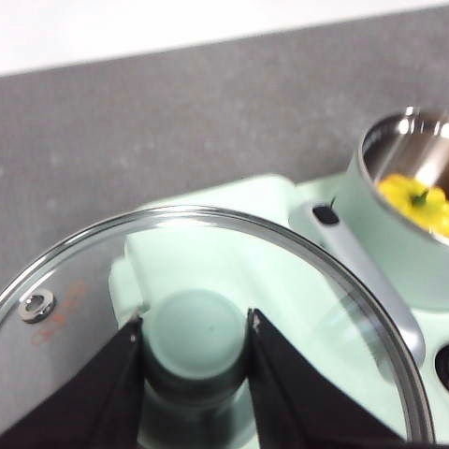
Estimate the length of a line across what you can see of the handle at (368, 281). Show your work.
Physical size ~ 12.8 cm
Edge pixels: (300, 205), (424, 342)
Size in pixels = sqrt((424 - 300)**2 + (342 - 205)**2) = 185 px
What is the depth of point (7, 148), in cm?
53.5
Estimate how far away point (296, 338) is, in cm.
16.7
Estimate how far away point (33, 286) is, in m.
0.166
